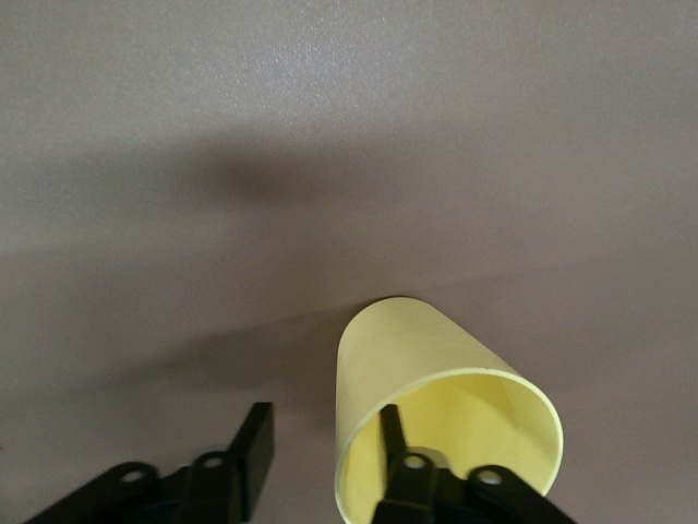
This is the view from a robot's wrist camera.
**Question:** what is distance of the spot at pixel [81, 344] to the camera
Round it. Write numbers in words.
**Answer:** nineteen centimetres

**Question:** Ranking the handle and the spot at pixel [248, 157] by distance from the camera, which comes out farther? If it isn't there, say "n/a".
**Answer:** n/a

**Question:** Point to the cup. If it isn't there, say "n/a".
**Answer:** [420, 349]

